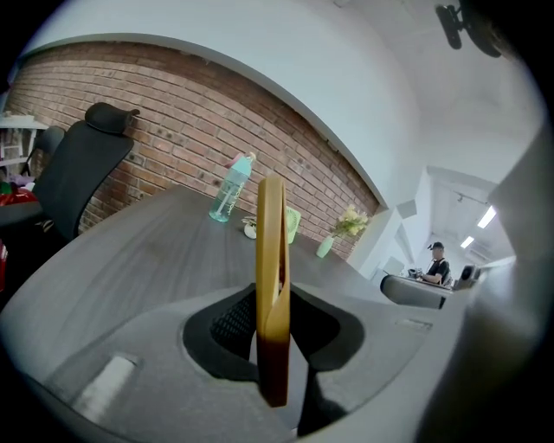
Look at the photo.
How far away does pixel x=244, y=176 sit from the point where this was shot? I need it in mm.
~427mm.
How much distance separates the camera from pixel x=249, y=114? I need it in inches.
~23.0in.
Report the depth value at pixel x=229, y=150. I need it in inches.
~24.5in.
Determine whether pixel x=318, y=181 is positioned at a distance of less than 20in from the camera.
No.
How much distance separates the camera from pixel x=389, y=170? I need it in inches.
~37.3in.
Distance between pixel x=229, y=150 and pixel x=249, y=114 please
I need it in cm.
~22.6cm.
